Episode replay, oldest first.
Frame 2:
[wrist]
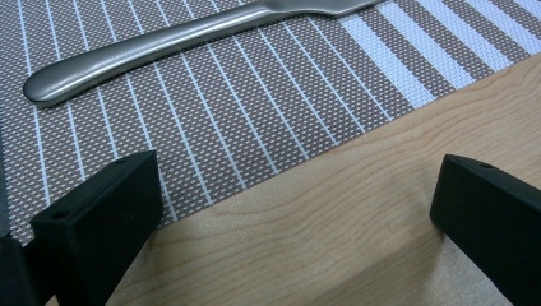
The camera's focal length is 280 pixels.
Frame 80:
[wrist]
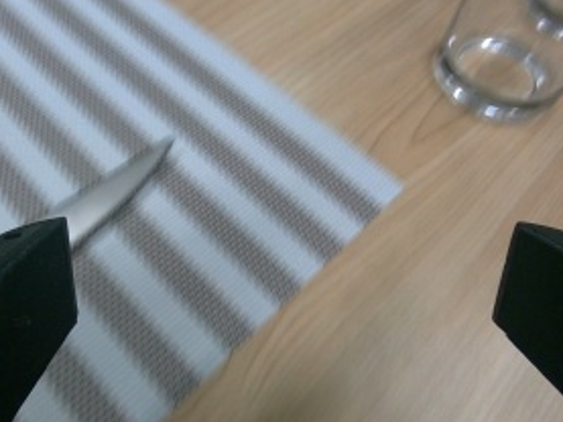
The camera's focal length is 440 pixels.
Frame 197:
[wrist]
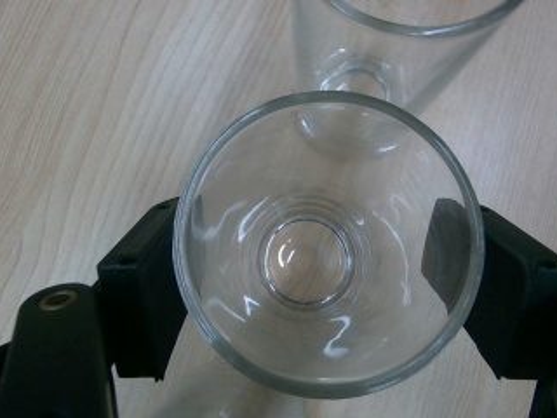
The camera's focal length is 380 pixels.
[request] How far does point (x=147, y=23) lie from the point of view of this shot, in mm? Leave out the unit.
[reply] 209
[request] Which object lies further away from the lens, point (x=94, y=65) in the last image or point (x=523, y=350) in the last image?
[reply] point (x=94, y=65) in the last image
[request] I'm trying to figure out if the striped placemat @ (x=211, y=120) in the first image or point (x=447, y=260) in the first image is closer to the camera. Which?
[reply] point (x=447, y=260) in the first image
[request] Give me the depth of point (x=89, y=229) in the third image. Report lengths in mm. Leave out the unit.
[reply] 191
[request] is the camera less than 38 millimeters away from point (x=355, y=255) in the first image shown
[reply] nope
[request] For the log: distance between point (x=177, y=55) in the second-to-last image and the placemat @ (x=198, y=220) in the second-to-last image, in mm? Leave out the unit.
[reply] 89
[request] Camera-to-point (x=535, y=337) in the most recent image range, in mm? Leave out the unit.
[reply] 73
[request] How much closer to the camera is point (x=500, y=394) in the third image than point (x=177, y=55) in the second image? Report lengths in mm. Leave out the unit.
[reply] 34
